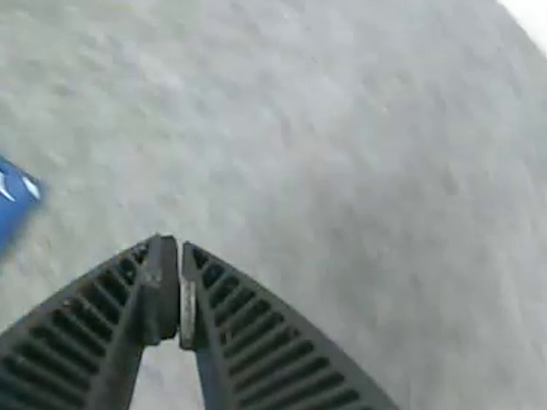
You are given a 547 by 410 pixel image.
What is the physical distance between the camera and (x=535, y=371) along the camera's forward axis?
0.34 metres

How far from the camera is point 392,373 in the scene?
0.32 metres

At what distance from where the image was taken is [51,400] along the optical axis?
0.292ft

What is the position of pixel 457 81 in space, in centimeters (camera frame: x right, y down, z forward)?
(9.1, -6.1, 33.8)

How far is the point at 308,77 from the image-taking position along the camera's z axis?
30.8cm

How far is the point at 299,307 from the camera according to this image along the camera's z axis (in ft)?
0.98

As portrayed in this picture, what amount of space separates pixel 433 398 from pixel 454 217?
3.29 inches

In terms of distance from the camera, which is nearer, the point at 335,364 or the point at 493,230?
the point at 335,364

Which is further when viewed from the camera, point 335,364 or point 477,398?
point 477,398

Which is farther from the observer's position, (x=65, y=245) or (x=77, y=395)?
(x=65, y=245)

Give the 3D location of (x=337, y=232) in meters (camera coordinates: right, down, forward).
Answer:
(0.028, 0.012, 0.309)

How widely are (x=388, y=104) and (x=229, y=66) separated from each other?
0.08 m

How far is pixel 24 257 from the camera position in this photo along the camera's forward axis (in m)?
0.26

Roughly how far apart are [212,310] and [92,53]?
0.19 meters

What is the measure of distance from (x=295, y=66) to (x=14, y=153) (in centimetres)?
12.8

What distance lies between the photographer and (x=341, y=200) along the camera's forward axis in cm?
31.0

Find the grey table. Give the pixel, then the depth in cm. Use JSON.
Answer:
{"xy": [299, 56], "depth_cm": 30.6}

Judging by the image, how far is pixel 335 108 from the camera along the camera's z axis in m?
0.31
